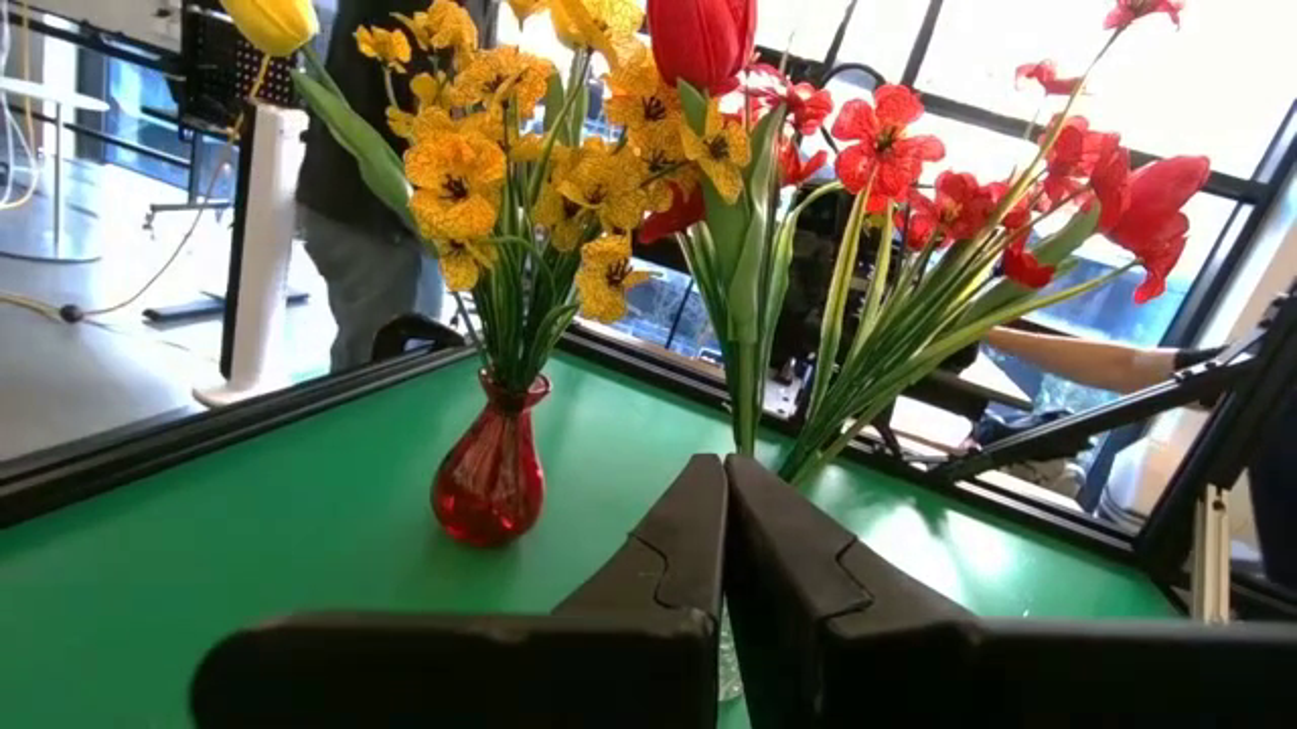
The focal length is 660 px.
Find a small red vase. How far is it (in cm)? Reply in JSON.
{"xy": [491, 480], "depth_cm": 37.9}
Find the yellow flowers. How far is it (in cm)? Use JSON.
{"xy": [456, 167], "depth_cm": 25.3}
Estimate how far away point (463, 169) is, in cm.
25.4
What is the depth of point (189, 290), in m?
2.791
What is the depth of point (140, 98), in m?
3.609
